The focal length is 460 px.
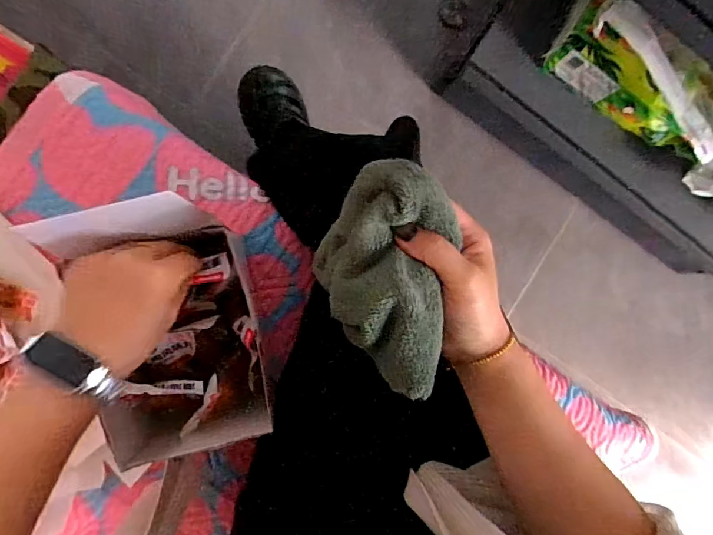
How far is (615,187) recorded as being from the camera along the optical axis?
35.28 inches

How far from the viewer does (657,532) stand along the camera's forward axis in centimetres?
29.7

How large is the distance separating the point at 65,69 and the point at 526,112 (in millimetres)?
737

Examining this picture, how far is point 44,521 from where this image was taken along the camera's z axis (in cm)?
48.4

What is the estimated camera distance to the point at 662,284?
1001 mm

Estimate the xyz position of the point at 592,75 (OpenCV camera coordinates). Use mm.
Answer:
(384, -311, 756)

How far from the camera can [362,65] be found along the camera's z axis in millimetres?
919

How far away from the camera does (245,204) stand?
0.517 m

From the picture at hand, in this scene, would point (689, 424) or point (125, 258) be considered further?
point (689, 424)

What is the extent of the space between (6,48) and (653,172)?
994 millimetres

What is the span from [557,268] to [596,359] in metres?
0.257

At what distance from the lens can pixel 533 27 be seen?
79.5cm

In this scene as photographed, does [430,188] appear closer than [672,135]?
Yes

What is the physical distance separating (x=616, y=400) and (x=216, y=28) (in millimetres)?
1173

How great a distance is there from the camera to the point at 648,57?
668 mm

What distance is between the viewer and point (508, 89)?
86.7 centimetres

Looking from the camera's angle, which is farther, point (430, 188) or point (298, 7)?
point (298, 7)

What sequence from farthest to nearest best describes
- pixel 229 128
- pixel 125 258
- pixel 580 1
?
pixel 229 128, pixel 580 1, pixel 125 258

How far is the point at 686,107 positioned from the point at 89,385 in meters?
0.802

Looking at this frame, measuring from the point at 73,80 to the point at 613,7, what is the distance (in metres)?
0.713

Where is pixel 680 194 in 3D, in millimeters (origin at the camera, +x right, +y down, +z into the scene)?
(594, -133, 837)

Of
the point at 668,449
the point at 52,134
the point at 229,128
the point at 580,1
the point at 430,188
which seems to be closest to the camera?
the point at 430,188

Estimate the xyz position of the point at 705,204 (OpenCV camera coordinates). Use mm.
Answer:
(625, -111, 819)
